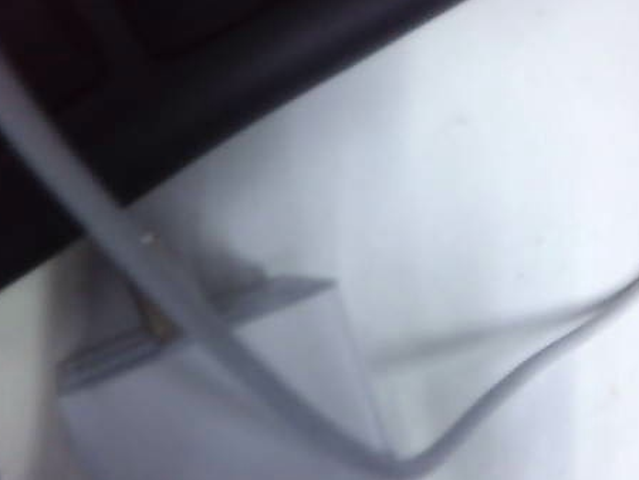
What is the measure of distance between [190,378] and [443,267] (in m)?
0.07

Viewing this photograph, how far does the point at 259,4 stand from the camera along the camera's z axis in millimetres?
92

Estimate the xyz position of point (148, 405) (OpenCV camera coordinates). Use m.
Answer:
(-0.023, 0.022, 0.085)

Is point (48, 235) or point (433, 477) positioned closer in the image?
point (48, 235)

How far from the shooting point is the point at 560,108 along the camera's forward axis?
0.15 m

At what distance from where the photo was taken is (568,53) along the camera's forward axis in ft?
0.48

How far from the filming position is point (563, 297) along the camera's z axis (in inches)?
5.82

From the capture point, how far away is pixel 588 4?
150mm

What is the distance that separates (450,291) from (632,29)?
0.252ft

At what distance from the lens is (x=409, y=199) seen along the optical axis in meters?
0.13

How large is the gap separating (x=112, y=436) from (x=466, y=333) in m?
0.08

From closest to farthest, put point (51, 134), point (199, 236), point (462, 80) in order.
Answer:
point (51, 134), point (199, 236), point (462, 80)

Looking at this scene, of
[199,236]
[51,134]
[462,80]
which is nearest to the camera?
[51,134]

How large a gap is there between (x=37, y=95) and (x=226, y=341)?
41 mm

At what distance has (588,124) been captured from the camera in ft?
0.49

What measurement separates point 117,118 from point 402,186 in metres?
0.06

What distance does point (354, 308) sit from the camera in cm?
12.8

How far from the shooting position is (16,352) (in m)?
0.10

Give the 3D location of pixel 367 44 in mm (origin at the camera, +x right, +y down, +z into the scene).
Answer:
(8, -31, 104)

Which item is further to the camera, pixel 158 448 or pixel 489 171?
pixel 489 171

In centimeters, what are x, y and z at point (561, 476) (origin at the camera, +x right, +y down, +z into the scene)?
(5.4, 5.3, 14.8)

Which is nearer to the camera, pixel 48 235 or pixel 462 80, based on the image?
pixel 48 235

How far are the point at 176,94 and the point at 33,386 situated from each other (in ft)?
0.18
